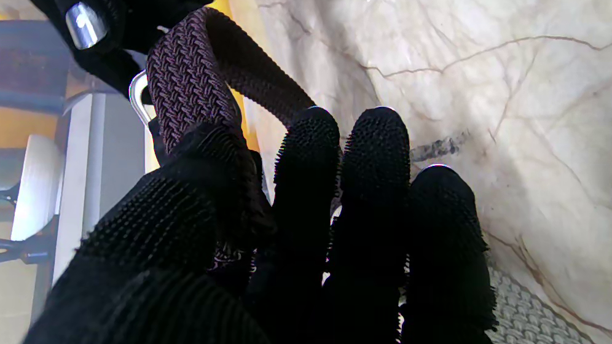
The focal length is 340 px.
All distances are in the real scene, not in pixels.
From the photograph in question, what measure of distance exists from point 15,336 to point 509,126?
0.457m

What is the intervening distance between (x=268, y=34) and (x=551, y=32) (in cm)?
38.0

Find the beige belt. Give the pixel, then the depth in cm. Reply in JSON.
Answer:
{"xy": [534, 331], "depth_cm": 13.0}

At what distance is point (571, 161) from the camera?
0.413ft

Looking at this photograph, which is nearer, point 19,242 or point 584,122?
point 584,122

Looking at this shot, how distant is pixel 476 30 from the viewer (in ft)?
0.509

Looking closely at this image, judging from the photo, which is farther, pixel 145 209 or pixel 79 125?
pixel 79 125

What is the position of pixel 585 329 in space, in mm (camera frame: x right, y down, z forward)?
(95, 54, 127)

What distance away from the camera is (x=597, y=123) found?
0.118m

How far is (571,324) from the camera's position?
131 millimetres

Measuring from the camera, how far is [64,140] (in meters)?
0.430

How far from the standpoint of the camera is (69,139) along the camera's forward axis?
0.432 m

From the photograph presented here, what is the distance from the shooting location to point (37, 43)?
0.482 meters

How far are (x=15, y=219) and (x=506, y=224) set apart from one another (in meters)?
0.478

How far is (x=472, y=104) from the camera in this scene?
0.528 ft

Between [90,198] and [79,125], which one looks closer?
[90,198]

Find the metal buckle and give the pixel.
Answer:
(137,94)

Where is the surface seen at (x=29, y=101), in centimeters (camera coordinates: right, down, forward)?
(-39.5, -10.2, 43.4)

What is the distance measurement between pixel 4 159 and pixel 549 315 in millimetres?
541
